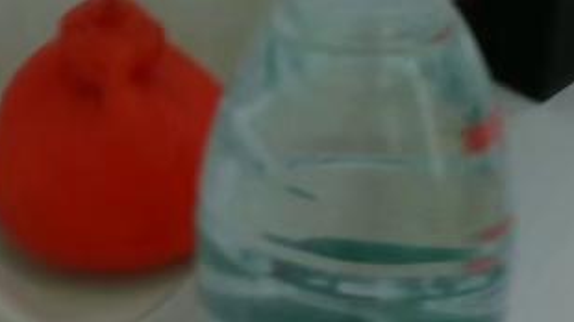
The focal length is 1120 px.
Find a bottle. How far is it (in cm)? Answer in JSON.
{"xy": [358, 200], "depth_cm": 19.0}
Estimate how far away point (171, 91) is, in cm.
33.6
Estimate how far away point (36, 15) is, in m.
0.428
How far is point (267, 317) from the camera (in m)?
0.200
